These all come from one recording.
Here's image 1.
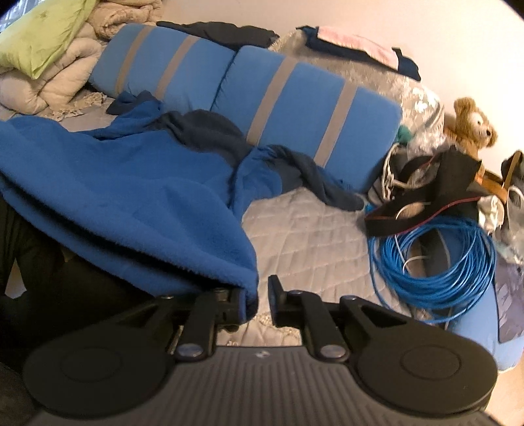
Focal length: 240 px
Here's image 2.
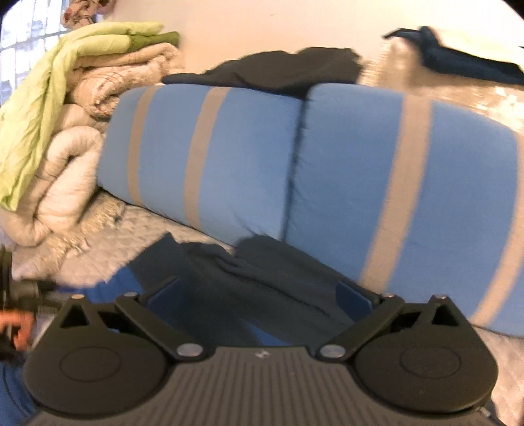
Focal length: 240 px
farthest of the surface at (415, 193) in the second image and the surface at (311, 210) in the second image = surface at (311, 210) in the second image
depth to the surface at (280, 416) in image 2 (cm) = 4
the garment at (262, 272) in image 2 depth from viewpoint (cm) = 38
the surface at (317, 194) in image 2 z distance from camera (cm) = 37
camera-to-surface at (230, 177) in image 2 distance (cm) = 44
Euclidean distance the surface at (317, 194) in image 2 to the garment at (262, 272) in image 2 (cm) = 15
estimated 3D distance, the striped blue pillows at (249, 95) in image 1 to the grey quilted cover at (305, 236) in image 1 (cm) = 49
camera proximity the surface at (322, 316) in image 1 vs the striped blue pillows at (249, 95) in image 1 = surface at (322, 316) in image 1
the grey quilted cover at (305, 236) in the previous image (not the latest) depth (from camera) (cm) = 48
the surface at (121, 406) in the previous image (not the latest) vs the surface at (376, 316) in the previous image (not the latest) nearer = surface at (121, 406) in the previous image (not the latest)
